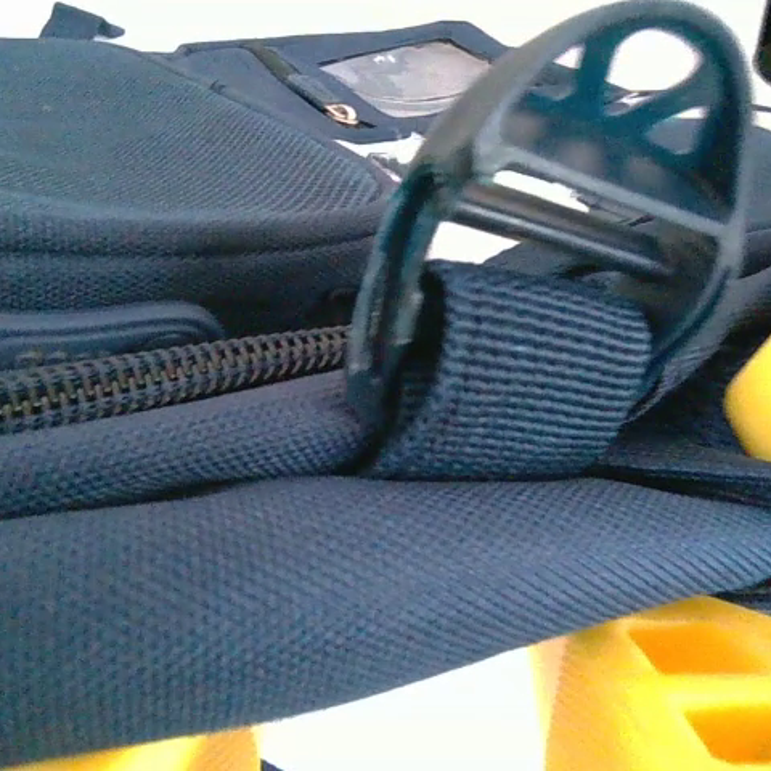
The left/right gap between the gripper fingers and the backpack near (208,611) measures 17 millimeters left.
